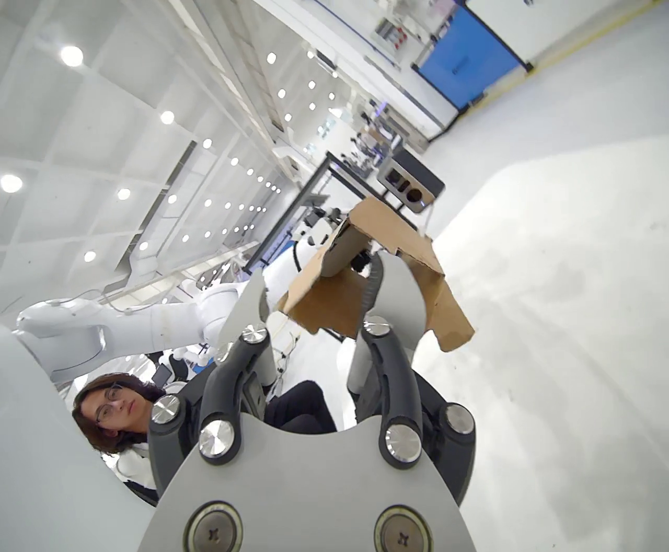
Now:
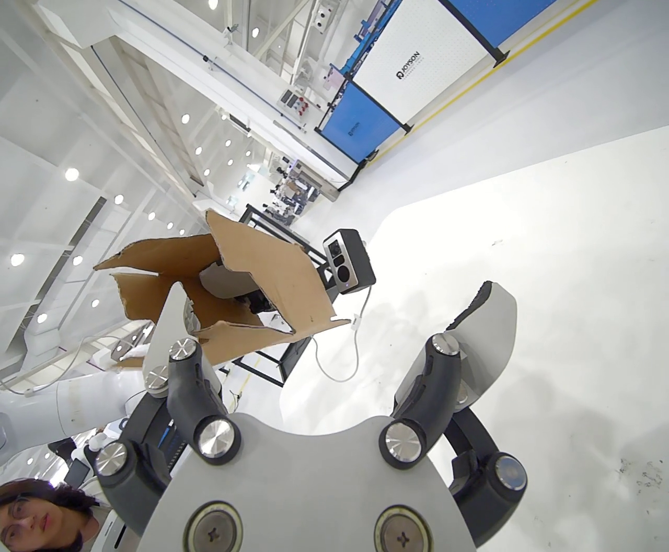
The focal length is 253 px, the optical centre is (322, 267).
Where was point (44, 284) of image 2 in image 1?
[146, 217]
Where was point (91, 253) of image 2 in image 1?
[183, 193]
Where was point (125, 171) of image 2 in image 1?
[213, 114]
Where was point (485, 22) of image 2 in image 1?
out of view
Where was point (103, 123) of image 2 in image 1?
[196, 65]
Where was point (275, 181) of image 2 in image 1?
[357, 128]
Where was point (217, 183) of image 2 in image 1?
[297, 129]
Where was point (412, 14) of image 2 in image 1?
out of view
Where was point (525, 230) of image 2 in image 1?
out of view
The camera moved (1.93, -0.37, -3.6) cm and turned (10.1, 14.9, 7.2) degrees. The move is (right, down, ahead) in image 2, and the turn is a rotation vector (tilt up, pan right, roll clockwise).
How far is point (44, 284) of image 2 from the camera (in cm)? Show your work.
Match in image 1: (146, 217)
Lens distortion: too large to triangulate
Depth ≈ 354.5 cm
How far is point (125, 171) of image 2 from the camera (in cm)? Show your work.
Match in image 1: (213, 114)
Lens distortion: small
Without the rotation = (213, 114) rotated by (-10.1, -14.9, -7.2) degrees = (119, 170)
Disparity in x = 119 - 125 = -6 px, too small to triangulate
Depth ≈ 401.8 cm
